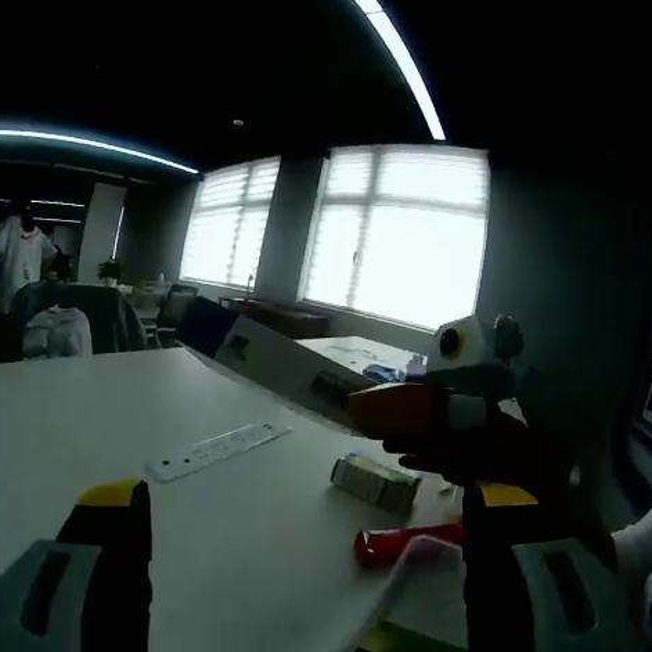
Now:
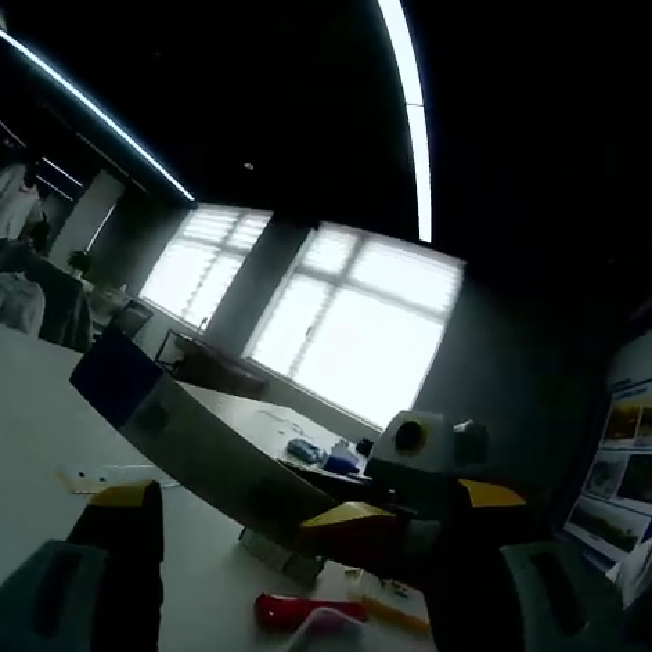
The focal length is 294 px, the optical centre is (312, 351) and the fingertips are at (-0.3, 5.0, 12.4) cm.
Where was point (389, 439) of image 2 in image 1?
[437, 348]
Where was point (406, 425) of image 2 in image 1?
[446, 333]
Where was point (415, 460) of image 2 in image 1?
[457, 360]
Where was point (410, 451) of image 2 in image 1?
[453, 355]
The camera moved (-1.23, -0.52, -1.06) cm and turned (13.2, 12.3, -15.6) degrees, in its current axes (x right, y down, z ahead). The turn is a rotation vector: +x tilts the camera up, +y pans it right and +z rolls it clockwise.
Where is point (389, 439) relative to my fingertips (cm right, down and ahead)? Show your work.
Same point in image 1: (437, 348)
Lens distortion: too large to triangulate
Depth by eye ~ 21.8 cm
Right of the camera ~ 6.1 cm
Down from the camera ~ 6.9 cm
From the fingertips = (right, down, depth) - fingertips = (6.1, 6.9, 21.8) - (-0.3, 5.0, 12.4) = (6.4, 1.9, 9.4) cm
Would closing now pinch that exact spot? no
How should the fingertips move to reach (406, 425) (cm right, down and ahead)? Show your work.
Same point in image 1: (446, 333)
Lens distortion: too large to triangulate
Depth by eye ~ 21.1 cm
Right of the camera ~ 7.2 cm
Down from the camera ~ 5.6 cm
From the fingertips = (right, down, depth) - fingertips = (7.2, 5.6, 21.1) - (-0.3, 5.0, 12.4) = (7.5, 0.6, 8.7) cm
Would closing now pinch that exact spot? no
